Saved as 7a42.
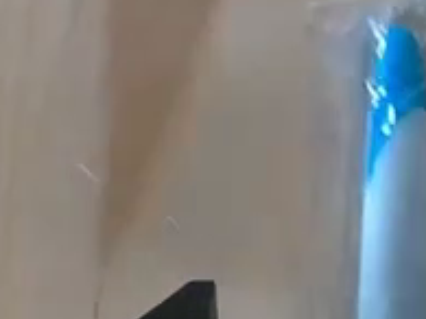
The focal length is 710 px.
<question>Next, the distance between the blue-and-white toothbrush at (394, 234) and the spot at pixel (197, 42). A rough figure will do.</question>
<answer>Approx. 4 cm.</answer>
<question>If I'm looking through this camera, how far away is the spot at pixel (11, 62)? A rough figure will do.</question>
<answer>Approx. 12 cm.</answer>
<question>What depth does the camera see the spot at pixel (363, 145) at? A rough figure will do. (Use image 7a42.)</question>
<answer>Approx. 11 cm.</answer>
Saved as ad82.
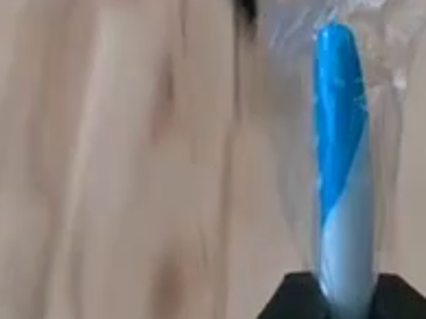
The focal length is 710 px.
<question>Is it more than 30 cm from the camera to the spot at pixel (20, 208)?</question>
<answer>Yes.</answer>
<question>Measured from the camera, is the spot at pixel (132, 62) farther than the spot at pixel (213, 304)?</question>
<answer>Yes.</answer>
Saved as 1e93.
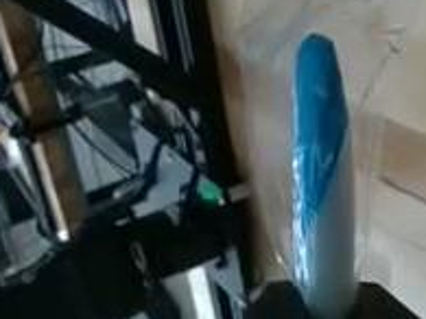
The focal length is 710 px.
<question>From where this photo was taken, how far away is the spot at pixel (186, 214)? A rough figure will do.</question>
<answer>Approx. 62 cm.</answer>
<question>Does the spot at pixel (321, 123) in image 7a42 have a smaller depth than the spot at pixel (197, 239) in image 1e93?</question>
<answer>Yes.</answer>
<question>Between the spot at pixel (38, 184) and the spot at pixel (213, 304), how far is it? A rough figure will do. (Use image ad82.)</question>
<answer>Approx. 13 cm.</answer>
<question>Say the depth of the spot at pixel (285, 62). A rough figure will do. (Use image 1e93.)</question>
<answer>Approx. 47 cm.</answer>
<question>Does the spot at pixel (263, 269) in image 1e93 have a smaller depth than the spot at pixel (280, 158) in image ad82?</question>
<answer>No.</answer>
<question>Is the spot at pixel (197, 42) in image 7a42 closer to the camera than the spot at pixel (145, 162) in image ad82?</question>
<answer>Yes.</answer>
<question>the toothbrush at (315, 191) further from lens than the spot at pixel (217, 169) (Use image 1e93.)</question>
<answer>No.</answer>
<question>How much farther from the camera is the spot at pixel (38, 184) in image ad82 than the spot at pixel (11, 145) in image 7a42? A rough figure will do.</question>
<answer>29 cm.</answer>
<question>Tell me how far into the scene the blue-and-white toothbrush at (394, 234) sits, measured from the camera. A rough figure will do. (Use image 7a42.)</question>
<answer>Approx. 10 cm.</answer>
